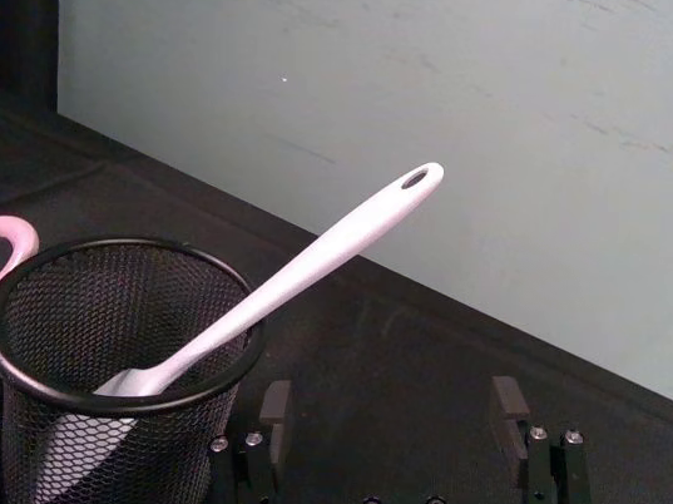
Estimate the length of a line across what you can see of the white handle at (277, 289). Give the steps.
True span ≈ 12.6 cm
Opposite edges: (163, 376), (441, 167)
Apparent span = √((441 - 163)² + (376 - 167)²) = 348 px
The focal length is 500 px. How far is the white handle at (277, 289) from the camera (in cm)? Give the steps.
Distance = focal length × true span / apparent span = 500 × 12.6 / 348 = 18.1 cm
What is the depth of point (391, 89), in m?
0.689
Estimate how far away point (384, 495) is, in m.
0.255
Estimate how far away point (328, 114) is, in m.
0.731
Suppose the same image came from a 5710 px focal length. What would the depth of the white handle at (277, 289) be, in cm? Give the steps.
Distance = focal length × true span / apparent span = 5710 × 12.6 / 348 = 206.7 cm
